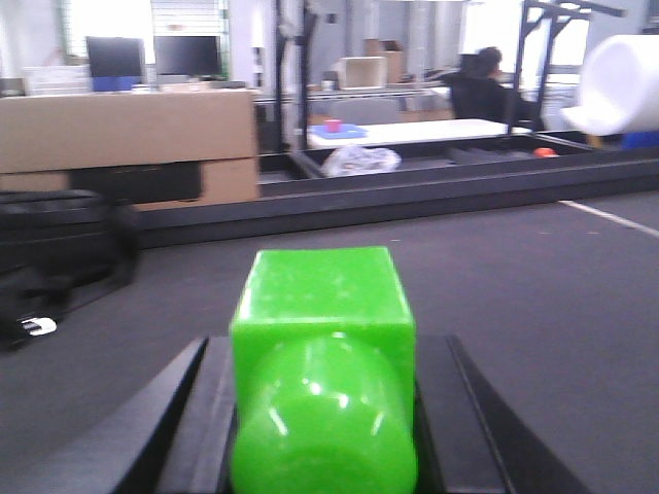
(1) Checking: how far is the black bag at x=61, y=246 from my camera right now? Give it in metres.
Solution: approx. 0.771 m
(2) Judging from the image, how far is the belt at x=534, y=309 from the point at x=464, y=454? Give it in metres.
Solution: approx. 0.709 m
(3) Which is farther out, the glossy green block at x=321, y=340 or the belt at x=534, y=309?
Solution: the belt
(4) Which is closer to the camera if you compare the point at x=126, y=261 and the point at x=485, y=350?
Solution: the point at x=485, y=350
(5) Which one is closer to the lens, the point at x=112, y=408 or the point at x=147, y=153, in this image?
Solution: the point at x=112, y=408
(6) From where this photo was taken, how far away is the point at x=220, y=284? Give it in metres.
Solution: approx. 0.806 m
(7) The point at x=464, y=454 is how far from the camera? Give it in metres.
Solution: approx. 0.078 m
(8) What distance separates the point at x=109, y=468 from the camera? Give it in metres.
Solution: approx. 0.070 m
